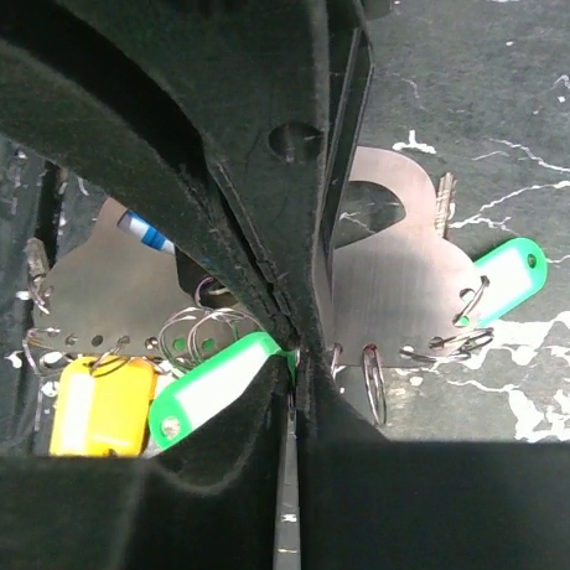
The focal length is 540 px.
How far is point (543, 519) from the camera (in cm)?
3.1
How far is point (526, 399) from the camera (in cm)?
21.1
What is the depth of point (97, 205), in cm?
20.7
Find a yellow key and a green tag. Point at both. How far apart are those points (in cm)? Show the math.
Yellow key: at (107, 393), depth: about 20.0 cm
Green tag: at (512, 265), depth: about 19.5 cm
Gap in the image plane: about 15.6 cm
Depth gap = 20.0 - 19.5 = 0.5 cm
Total distance = sqrt(gap in the image plane^2 + depth gap^2) = sqrt(15.6^2 + 0.5^2) = 15.6 cm
